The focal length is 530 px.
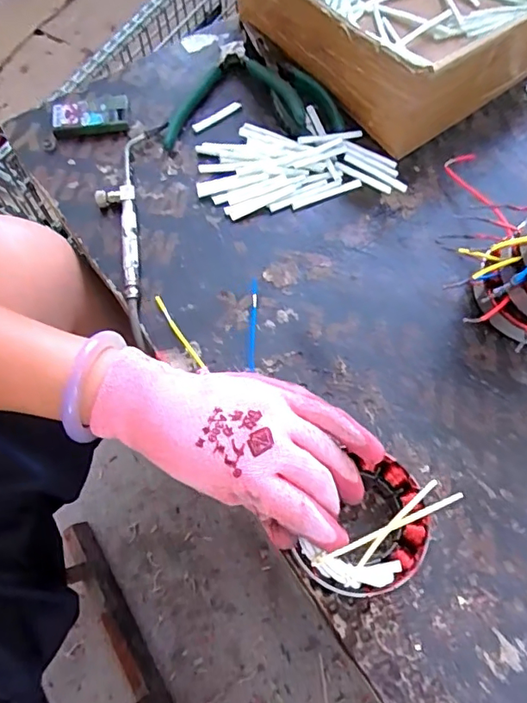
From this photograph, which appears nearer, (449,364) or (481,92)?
(449,364)

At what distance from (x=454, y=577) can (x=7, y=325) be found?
32.2cm

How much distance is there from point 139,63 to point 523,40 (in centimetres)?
34.6

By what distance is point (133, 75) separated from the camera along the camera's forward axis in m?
0.508

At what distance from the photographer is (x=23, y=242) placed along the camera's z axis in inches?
16.32

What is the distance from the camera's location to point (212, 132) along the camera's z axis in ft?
1.556

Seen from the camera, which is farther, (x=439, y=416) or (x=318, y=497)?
(x=439, y=416)

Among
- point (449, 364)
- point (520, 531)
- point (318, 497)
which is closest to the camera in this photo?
point (318, 497)

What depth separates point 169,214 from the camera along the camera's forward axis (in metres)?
0.444

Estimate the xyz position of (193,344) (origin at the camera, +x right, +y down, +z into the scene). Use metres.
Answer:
(-0.053, -0.006, 0.400)

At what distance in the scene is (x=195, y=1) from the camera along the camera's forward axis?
3.027ft

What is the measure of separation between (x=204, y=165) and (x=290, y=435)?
27.5cm

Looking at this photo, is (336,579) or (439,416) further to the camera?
(439,416)

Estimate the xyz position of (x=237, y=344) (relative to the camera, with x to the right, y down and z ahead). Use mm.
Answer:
(-20, -6, 401)

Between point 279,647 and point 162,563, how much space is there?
0.742 feet

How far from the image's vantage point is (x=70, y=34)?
1.309 meters

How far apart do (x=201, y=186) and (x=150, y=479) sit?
613 mm

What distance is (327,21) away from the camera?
0.428 meters

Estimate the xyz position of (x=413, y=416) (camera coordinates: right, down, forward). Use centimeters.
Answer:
(10.8, 4.7, 37.9)

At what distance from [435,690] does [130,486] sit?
2.278 feet

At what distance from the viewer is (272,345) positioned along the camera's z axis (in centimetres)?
39.9

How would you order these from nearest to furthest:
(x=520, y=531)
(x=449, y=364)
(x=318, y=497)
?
(x=318, y=497) → (x=520, y=531) → (x=449, y=364)

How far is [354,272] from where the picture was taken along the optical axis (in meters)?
0.424
